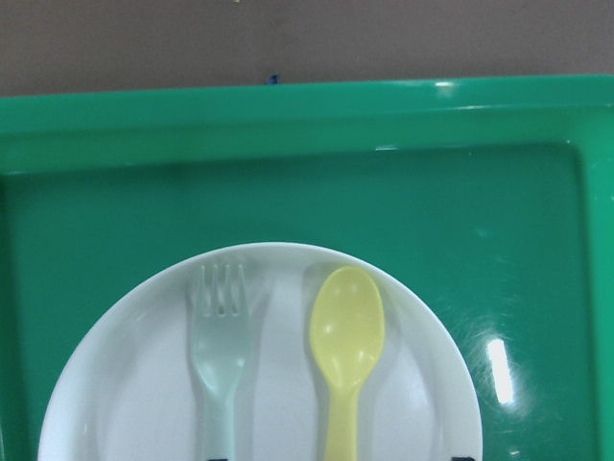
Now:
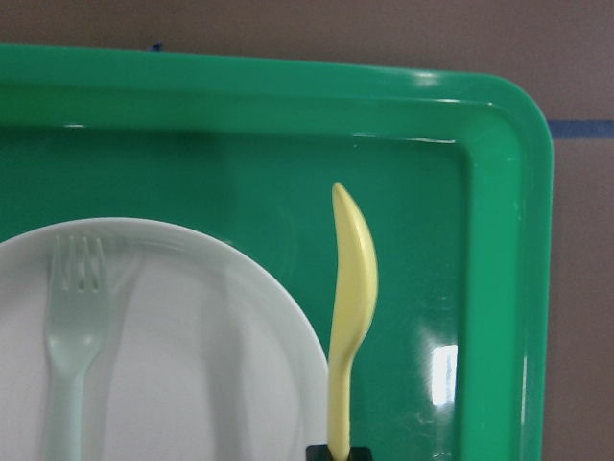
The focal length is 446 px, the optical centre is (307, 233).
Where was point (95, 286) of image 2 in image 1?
[234, 310]
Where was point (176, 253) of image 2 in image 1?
[306, 271]
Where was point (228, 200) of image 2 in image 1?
[349, 215]
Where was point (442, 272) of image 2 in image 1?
[564, 268]
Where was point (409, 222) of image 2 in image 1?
[526, 220]
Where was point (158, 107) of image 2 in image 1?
[282, 132]
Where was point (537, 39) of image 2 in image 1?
out of view
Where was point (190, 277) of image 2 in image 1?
[320, 293]
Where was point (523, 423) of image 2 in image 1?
out of view
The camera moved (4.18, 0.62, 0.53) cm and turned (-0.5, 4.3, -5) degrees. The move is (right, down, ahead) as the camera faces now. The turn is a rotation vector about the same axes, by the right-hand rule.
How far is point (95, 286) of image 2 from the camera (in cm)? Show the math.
In image 1: (234, 310)
Lens distortion: small
Without the rotation = (234, 310) rotated by (0.5, -4.3, 5) degrees = (193, 299)
Disparity in x = 193 - 95 = 98 px
Pixels from centre = 193 - 307 = -114 px
Depth = (focal length · move right - pixels from centre · move ahead) / disparity = (446 · 4.18 - (-114) · 0.53) / 98 = (1864.28 - (-60.42)) / 98 = 1924.7 / 98 = 19.6 cm
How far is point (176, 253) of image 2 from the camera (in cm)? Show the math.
In image 1: (306, 271)
Lens distortion: small
Without the rotation = (306, 271) rotated by (0.5, -4.3, 5) degrees = (269, 266)
Disparity in x = 269 - 176 = 93 px
Pixels from centre = 269 - 307 = -38 px
Depth = (focal length · move right - pixels from centre · move ahead) / disparity = (446 · 4.18 - (-38) · 0.53) / 93 = (1864.28 - (-20.14)) / 93 = 1884.42 / 93 = 20.3 cm
